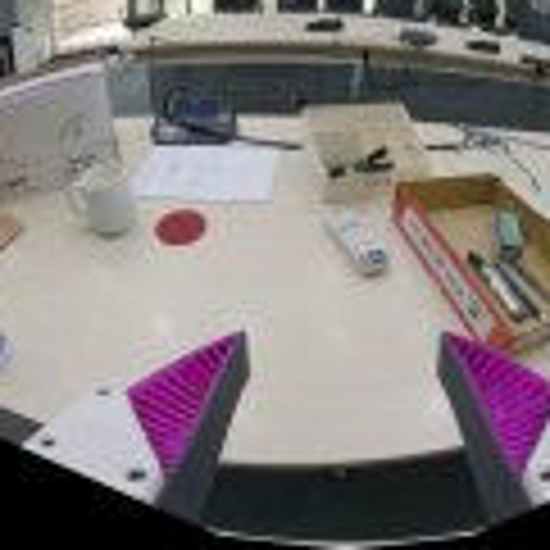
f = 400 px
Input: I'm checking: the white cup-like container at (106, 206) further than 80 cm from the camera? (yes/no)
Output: No.
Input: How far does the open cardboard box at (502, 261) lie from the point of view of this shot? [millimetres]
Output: 579 mm.
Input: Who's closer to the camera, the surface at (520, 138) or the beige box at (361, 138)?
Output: The beige box at (361, 138).
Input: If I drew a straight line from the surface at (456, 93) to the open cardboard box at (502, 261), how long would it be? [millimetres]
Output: 2149 mm.
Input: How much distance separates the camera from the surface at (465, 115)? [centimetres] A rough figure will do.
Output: 232 cm.
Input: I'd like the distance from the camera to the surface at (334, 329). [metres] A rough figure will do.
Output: 0.51 m.
